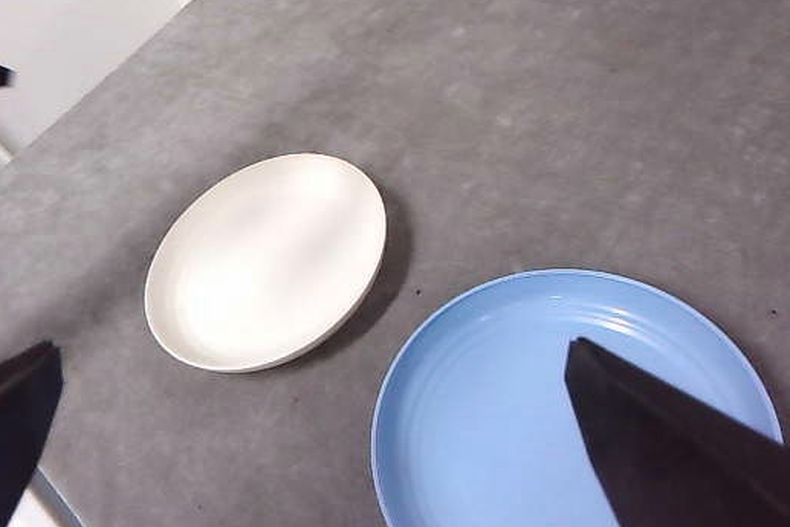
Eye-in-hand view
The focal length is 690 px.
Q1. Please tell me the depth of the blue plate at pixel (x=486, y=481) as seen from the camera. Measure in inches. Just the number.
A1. 14.6

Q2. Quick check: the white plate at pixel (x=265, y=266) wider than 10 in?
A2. No.

